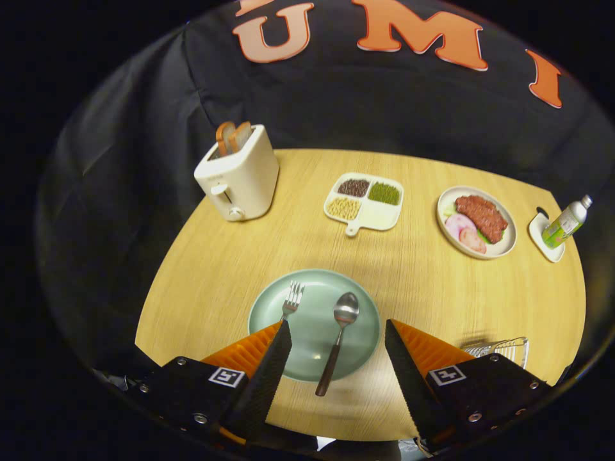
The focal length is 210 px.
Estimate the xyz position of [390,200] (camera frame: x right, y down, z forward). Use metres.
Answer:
(0.181, -0.079, 0.435)

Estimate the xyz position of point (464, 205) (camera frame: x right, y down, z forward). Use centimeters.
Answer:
(33.9, -6.9, 36.5)

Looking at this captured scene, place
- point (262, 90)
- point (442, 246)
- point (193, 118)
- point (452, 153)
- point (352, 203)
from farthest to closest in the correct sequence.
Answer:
point (193, 118), point (262, 90), point (452, 153), point (352, 203), point (442, 246)

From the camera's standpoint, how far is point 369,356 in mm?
231

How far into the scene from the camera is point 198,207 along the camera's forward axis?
0.56 metres

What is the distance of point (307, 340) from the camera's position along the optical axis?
0.932ft

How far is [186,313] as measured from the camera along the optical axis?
1.161ft

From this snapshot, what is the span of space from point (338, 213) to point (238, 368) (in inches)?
15.27

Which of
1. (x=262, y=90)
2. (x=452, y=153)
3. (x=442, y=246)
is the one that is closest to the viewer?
(x=442, y=246)

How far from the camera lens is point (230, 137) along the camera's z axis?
35.9cm

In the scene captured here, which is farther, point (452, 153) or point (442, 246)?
point (452, 153)

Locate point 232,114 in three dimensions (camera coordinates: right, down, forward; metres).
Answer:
(-0.357, -0.593, 0.763)

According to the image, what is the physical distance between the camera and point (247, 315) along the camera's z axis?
1.097ft

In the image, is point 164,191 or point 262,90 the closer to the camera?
point 262,90

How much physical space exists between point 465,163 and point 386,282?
545 mm

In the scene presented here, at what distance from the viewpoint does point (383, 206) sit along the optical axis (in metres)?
0.42

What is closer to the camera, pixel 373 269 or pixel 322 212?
pixel 373 269

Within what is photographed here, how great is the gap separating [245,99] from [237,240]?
2.243ft

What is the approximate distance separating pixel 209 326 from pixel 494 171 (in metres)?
0.93

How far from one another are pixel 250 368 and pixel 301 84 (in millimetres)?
777

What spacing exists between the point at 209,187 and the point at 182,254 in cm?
21.7

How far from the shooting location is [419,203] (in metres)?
0.43

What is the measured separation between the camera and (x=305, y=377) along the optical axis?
23.7cm
